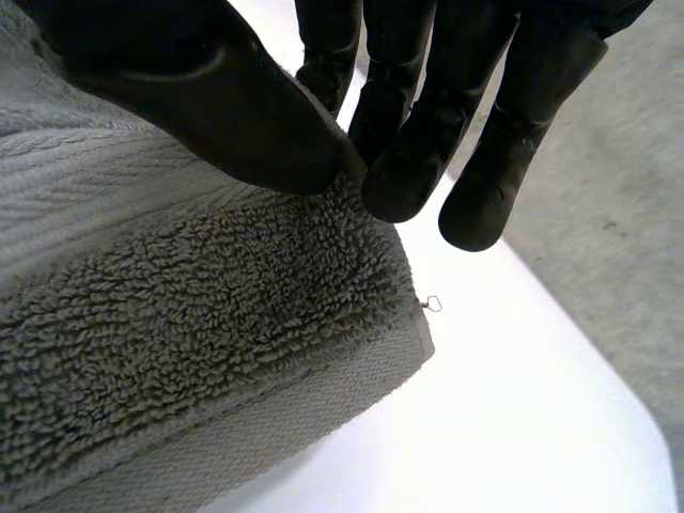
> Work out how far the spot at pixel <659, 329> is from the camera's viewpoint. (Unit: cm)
Approximately 48.8 cm.
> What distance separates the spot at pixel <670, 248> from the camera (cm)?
Approximately 46.4 cm.
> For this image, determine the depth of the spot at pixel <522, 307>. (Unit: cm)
Approximately 48.5 cm.
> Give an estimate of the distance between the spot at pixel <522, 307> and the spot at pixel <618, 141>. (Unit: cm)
Approximately 21.4 cm.
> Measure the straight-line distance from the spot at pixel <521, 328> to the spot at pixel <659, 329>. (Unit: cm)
Approximately 17.9 cm.
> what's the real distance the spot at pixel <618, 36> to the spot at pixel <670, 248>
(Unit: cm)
Approximately 23.8 cm.
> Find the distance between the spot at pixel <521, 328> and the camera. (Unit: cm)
Approximately 45.9 cm.
